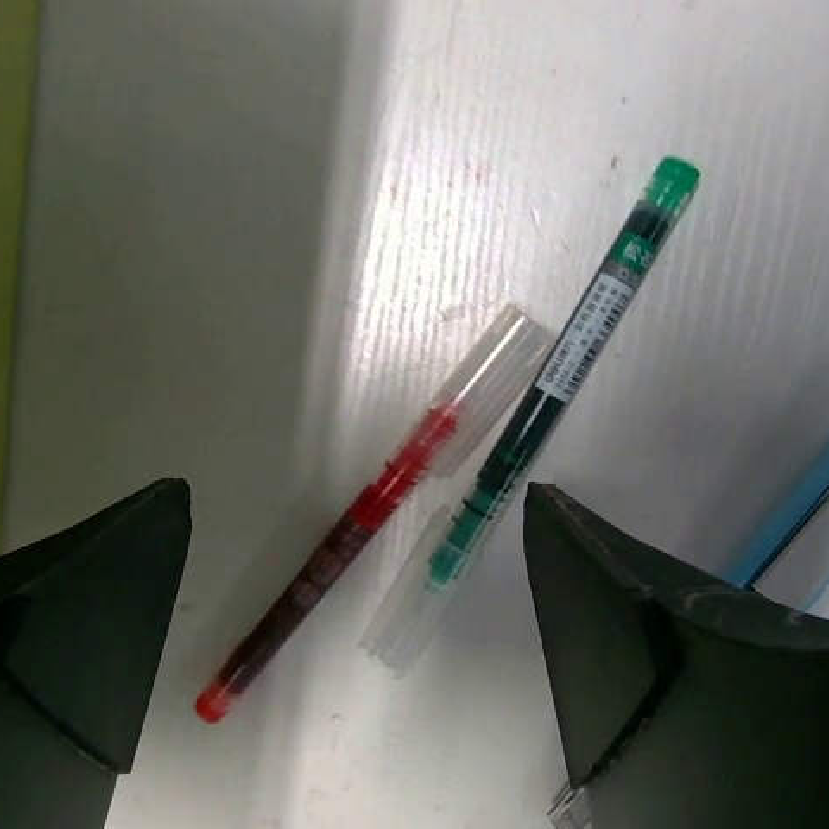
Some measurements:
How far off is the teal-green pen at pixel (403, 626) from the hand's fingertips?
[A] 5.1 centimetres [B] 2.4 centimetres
A
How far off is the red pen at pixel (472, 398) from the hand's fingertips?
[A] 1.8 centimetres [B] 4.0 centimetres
B
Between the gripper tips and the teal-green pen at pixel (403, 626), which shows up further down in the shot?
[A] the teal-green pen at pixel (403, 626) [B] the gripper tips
A
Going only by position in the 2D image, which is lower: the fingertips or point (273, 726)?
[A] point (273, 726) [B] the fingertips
A
